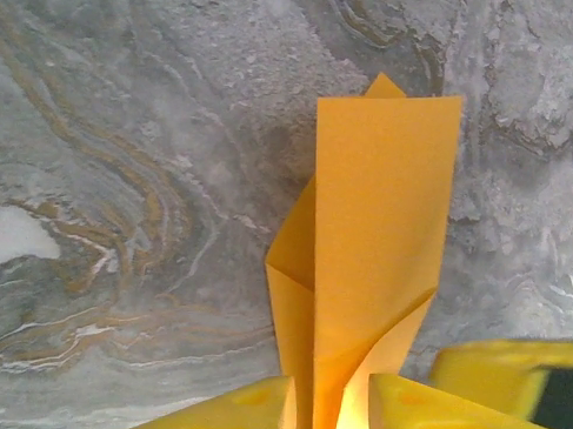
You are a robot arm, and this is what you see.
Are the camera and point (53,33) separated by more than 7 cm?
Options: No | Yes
Yes
